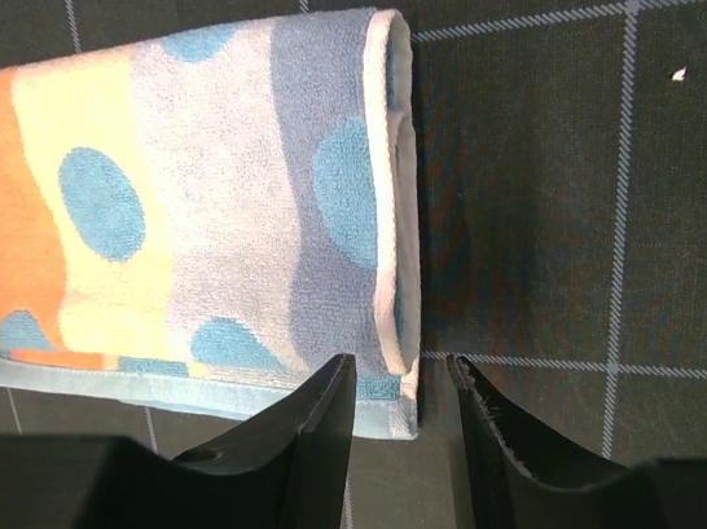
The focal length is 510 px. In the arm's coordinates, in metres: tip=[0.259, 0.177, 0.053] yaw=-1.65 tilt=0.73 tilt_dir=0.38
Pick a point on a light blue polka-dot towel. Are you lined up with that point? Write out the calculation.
Light blue polka-dot towel: at (225, 216)
Going straight down, the gripper lands at: (439, 336)
Gap right in the picture: about -0.073 m
Gap up in the picture: about 0.042 m
Picture right, in the arm's axes = (cos(yaw), sin(yaw)) = (cos(-1.65), sin(-1.65)) = (-0.079, -0.997)
Picture up, in the arm's axes = (-sin(yaw), cos(yaw)) = (0.997, -0.079)
Move = gap right * picture right + gap up * picture up = -0.073 * (-0.079, -0.997) + 0.042 * (0.997, -0.079) = (0.048, 0.069) m
Goal = tip + move = (0.259, 0.177) + (0.048, 0.069) = (0.307, 0.246) m
Length of the move = sqrt(0.048^2 + 0.069^2) = 0.084 m
Lined up (within 0.02 m)? 0.084 >= 0.02, so no
